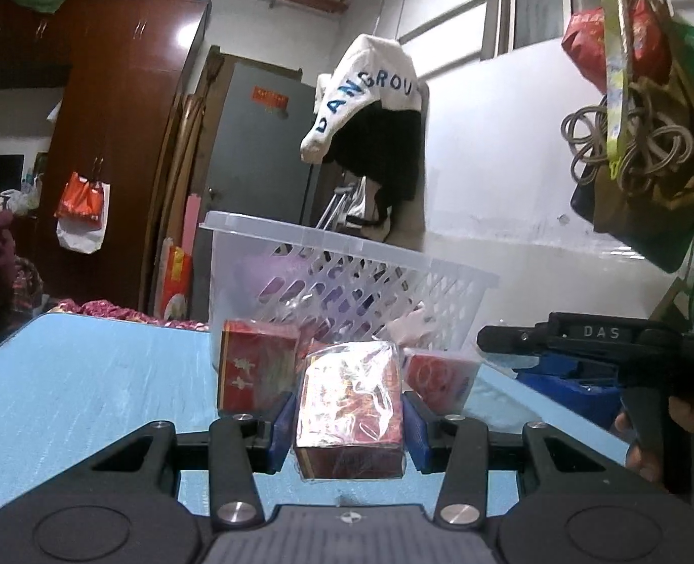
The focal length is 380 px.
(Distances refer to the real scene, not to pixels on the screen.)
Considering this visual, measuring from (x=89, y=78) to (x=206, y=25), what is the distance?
1027 mm

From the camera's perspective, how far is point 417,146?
1.429 m

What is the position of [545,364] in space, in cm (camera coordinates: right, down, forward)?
(12.5, 4.9, 20.8)

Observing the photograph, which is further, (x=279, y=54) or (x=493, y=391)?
(x=279, y=54)

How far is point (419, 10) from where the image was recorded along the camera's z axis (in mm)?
1573

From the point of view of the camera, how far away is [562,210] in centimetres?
83.6

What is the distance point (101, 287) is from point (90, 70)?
1.426 meters

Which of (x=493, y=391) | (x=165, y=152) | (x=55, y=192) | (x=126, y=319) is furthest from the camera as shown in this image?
(x=165, y=152)

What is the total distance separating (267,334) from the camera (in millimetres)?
229

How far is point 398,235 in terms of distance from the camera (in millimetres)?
1535

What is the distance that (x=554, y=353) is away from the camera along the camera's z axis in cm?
19.0

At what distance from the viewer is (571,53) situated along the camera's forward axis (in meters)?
0.607

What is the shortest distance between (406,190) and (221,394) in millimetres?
1301

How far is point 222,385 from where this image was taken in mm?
225

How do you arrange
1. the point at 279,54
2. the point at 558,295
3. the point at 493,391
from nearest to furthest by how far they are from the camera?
the point at 493,391, the point at 558,295, the point at 279,54

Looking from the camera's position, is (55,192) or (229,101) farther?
(229,101)

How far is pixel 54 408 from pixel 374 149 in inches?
52.50

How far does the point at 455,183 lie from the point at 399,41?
2.489ft

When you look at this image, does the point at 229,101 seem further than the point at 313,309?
Yes

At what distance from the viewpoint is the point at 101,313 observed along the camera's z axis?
3.264 feet

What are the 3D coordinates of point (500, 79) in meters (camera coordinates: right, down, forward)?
(0.512, -0.697, 1.065)

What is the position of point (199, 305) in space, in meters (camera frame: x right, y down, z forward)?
(-1.058, 0.156, 2.551)

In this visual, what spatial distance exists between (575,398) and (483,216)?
661 mm
